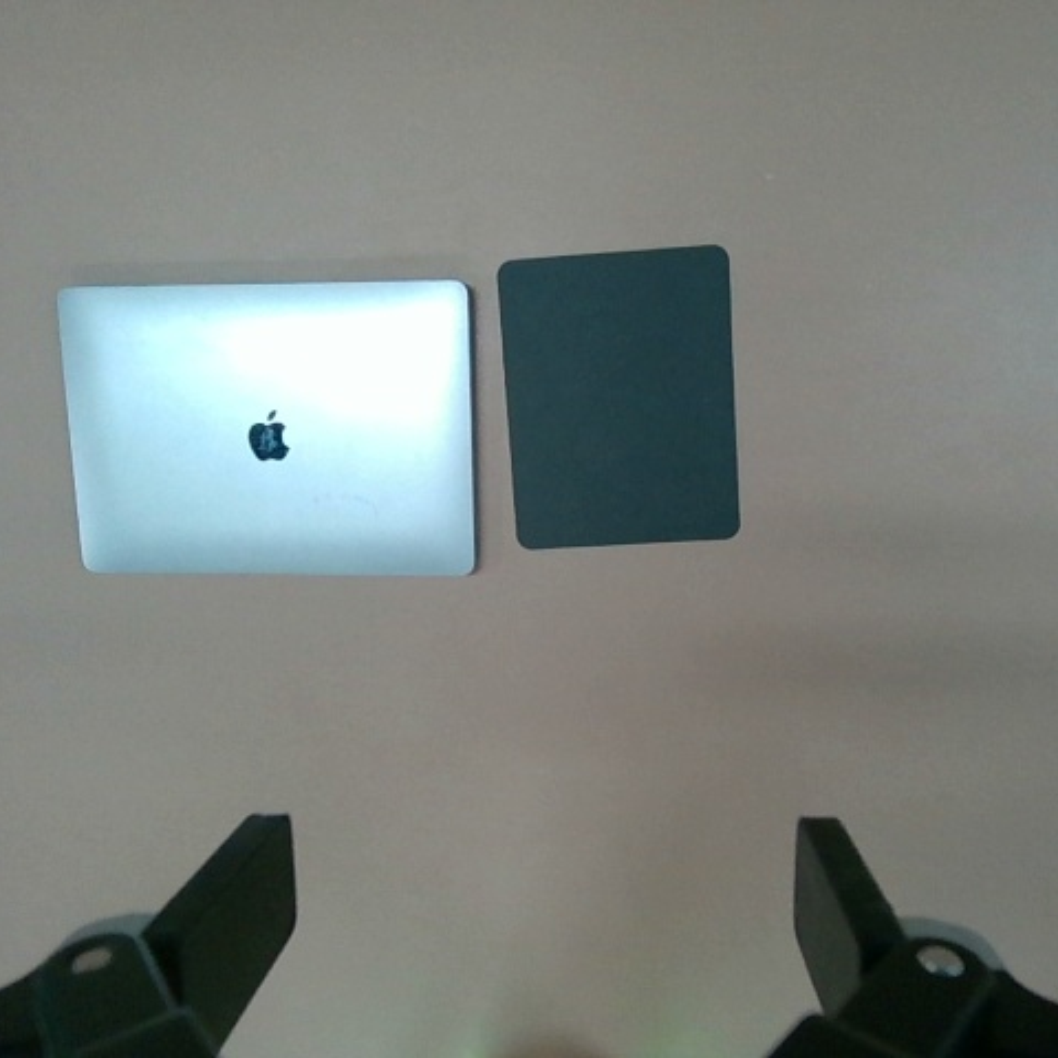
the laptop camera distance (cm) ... 63
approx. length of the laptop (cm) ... 31
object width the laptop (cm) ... 21
